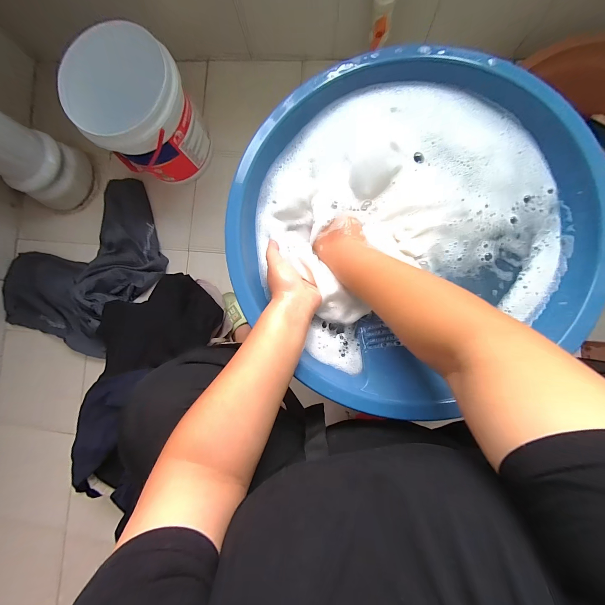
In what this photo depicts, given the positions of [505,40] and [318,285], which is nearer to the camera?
[318,285]

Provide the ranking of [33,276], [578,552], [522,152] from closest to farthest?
1. [578,552]
2. [522,152]
3. [33,276]

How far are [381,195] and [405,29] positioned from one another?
0.67 metres

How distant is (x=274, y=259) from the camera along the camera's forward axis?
34.9 cm

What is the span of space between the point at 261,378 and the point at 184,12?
1.01 m

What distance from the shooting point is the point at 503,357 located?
0.20 m

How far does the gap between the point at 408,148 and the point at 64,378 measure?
138.5cm

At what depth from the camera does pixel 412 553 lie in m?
0.16

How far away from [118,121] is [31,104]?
0.53 m

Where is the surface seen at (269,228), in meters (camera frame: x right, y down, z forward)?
(-0.051, -0.115, 0.415)

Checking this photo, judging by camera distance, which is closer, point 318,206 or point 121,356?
point 318,206

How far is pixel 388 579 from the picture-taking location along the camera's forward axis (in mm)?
160

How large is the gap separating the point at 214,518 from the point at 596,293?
0.49 metres

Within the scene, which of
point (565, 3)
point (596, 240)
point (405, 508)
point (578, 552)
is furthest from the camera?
point (565, 3)

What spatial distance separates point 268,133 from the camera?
376mm

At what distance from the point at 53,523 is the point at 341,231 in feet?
5.25

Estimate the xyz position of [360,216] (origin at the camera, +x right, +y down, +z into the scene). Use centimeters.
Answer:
(8.7, -13.0, 40.0)

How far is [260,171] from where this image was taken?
39.3 centimetres

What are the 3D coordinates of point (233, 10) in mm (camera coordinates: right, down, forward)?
(-186, -793, 721)

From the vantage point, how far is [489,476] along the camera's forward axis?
18.6cm

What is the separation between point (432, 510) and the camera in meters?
0.18

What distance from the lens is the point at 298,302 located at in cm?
32.8
